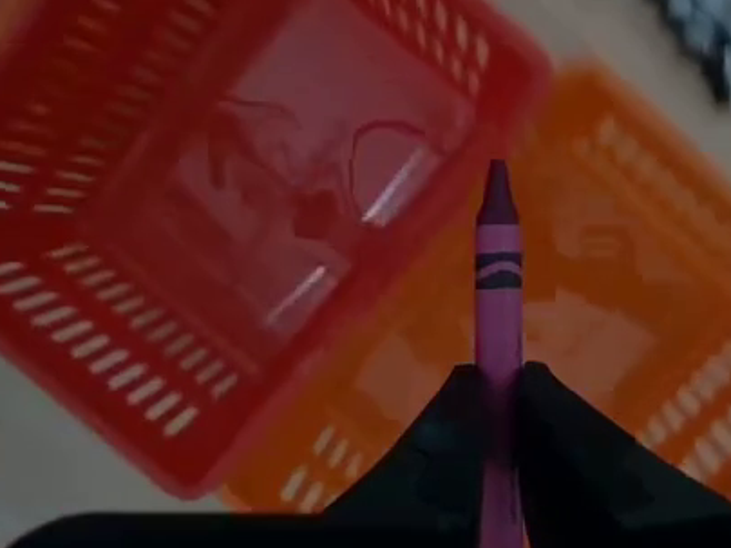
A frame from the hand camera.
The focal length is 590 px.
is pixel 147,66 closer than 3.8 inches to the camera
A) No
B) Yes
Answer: A
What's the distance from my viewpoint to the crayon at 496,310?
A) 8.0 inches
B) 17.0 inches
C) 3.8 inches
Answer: C
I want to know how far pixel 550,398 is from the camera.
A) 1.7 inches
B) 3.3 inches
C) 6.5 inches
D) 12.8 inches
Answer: B
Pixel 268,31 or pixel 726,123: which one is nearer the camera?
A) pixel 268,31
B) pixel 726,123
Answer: B
